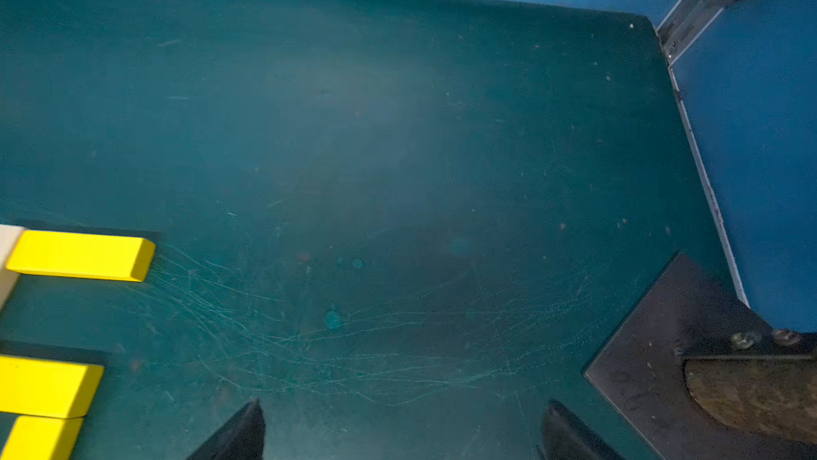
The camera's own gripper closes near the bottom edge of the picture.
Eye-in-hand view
Query: To line the hand up with the yellow bar near (x=33, y=435), how far left or right, and how far up or down?
Result: 0.231 m left; 0.093 m down.
Query: Check whether the yellow block near (x=48, y=254) sits less than 0.1 m away from the jaw tips. Write 1 for yes and 0 for no.
Result: 0
Query: Along the approach direction, how far must the gripper still advance to reach the yellow bar near (x=33, y=435)?
Result: Approximately 0.061 m.
